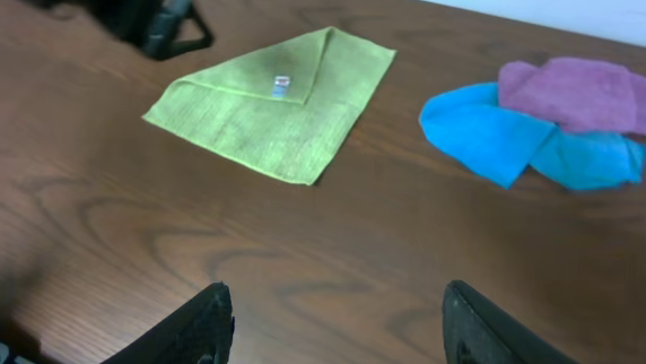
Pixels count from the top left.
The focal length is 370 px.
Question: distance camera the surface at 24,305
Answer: Estimated at 45.4 centimeters.

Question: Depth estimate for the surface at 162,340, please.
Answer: That's 6.5 centimeters.

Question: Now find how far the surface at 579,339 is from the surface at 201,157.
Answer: I get 52.4 centimeters.

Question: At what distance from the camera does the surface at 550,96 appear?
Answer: It's roughly 50.2 centimeters from the lens.

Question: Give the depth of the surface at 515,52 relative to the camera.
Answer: The surface at 515,52 sits about 59.6 centimeters away.

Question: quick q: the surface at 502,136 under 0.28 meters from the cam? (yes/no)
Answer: No

